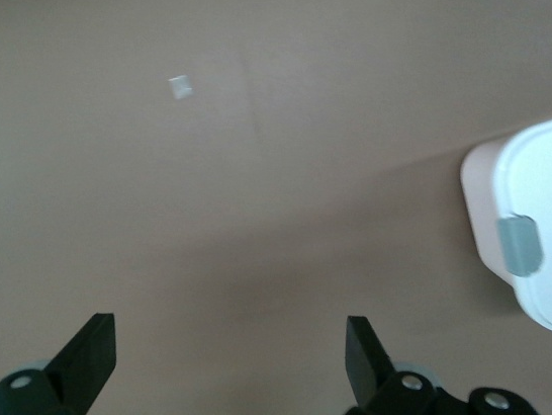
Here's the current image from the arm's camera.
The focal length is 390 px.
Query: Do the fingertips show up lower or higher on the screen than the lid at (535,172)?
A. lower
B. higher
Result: A. lower
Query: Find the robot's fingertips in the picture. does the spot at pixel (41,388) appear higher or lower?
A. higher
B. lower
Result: B. lower
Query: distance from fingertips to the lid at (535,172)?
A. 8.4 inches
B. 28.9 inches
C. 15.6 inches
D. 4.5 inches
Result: C. 15.6 inches
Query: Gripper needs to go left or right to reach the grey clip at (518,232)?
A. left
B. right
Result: B. right
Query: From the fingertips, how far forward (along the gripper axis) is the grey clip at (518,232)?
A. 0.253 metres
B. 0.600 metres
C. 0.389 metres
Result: A. 0.253 metres
